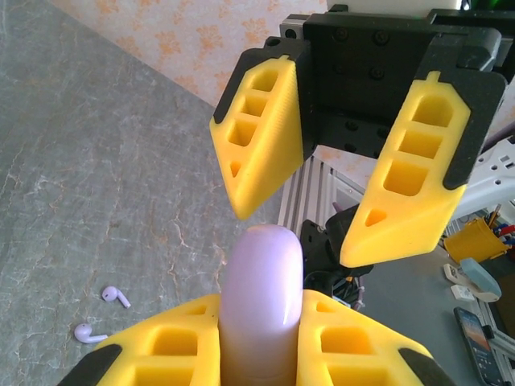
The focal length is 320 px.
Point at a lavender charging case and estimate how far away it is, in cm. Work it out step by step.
Position in the image: (261, 298)
Endpoints: (219, 303), (300, 307)
Apparent size = √((300 − 219)² + (307 − 303)²) = 81 px
Real size ≈ 1.9 cm
Depth = focal length × real size / apparent size = 320 × 1.9 / 81 = 7.5 cm
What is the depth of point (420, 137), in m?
0.099
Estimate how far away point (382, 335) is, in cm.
6.7
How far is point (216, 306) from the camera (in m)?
0.081
